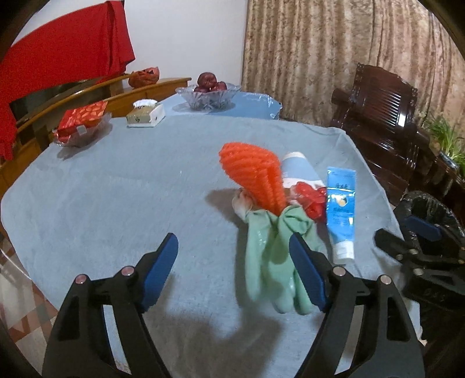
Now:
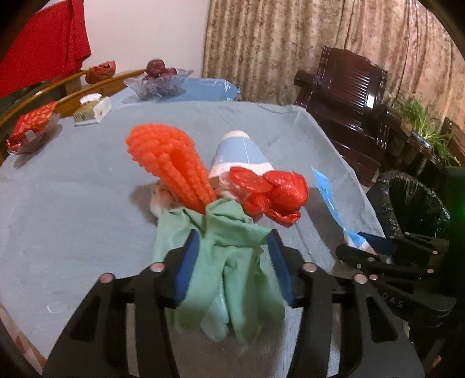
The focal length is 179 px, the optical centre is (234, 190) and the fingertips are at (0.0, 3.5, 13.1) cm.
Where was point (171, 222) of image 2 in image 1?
[257, 221]
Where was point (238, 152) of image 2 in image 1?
[300, 170]
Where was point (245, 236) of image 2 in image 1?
[309, 234]
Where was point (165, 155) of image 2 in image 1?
[265, 170]
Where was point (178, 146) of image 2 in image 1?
[273, 164]
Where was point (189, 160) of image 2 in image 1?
[277, 175]
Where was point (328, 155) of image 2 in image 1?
[364, 175]
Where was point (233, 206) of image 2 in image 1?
[300, 211]
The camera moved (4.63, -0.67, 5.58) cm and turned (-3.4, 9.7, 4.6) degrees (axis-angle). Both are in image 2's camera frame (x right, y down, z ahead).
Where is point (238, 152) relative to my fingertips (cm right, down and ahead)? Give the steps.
In image 1: (300, 170)
Lens distortion: too large to triangulate
Depth ≈ 22.0 cm
Right of the camera = (x - centre x) * depth / focal length = (238 - 234) * 22.0 / 179 = 0.5 cm
Down from the camera = (y - centre y) * depth / focal length = (152 - 190) * 22.0 / 179 = -4.7 cm
From the fingertips = (right, down, depth) - fingertips = (0.5, -4.7, 22.0) - (0.0, 3.5, 13.1) = (0.5, -8.2, 8.9) cm
Between the fingers? no
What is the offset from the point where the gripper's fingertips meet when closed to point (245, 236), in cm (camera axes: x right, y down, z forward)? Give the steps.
In image 1: (309, 234)
Lens distortion: too large to triangulate
Depth ≈ 13.4 cm
Right of the camera = (x - centre x) * depth / focal length = (245 - 234) * 13.4 / 179 = 0.8 cm
Down from the camera = (y - centre y) * depth / focal length = (236 - 190) * 13.4 / 179 = 3.4 cm
From the fingertips = (right, down, depth) - fingertips = (0.8, 3.4, 13.4) - (0.0, 3.5, 13.1) = (0.8, -0.1, 0.3) cm
Between the fingers? yes
